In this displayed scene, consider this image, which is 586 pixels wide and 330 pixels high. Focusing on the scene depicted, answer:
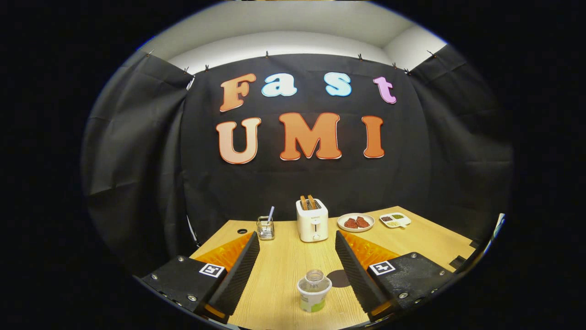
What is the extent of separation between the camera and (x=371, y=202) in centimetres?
83.8

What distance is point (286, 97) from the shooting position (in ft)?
2.638

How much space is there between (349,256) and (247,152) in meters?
0.813

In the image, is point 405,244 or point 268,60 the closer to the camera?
point 405,244

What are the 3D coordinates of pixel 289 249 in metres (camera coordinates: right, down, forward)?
(-0.031, 0.353, 0.516)

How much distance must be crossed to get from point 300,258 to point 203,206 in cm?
74.3

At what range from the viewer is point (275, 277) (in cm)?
35.2

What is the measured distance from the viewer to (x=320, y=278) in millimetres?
177

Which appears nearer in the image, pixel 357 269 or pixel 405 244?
pixel 357 269

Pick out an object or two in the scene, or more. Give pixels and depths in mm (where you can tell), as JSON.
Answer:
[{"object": "desk", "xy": [279, 270], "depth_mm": 388}, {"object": "bottle", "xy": [314, 290]}]

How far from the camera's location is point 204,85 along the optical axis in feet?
2.641

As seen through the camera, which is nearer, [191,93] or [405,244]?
[405,244]

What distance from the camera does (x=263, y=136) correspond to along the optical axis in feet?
2.656

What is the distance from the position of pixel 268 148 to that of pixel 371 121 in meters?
0.663

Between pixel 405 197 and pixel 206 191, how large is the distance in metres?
1.354

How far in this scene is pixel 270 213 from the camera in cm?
66.4

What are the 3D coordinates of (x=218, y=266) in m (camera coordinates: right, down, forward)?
(-0.053, 0.075, 0.071)

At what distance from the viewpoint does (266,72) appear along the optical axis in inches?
31.55
